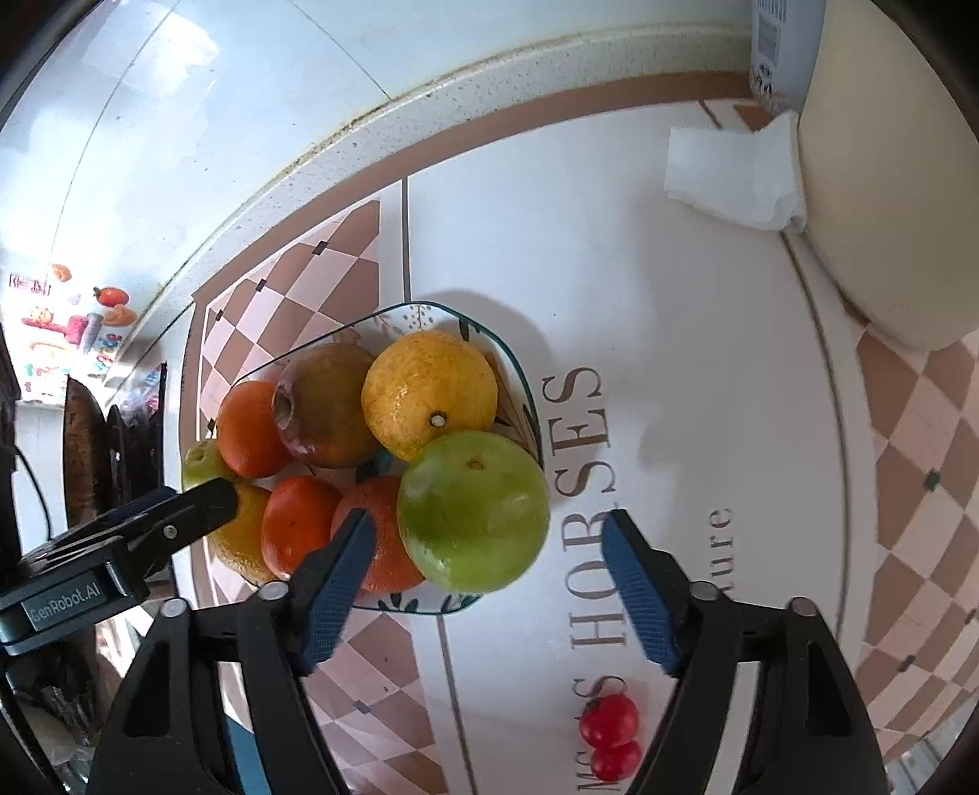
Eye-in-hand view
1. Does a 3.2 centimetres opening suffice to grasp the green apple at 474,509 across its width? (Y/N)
N
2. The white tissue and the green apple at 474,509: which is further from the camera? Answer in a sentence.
For the white tissue versus the green apple at 474,509, the deeper object is the white tissue.
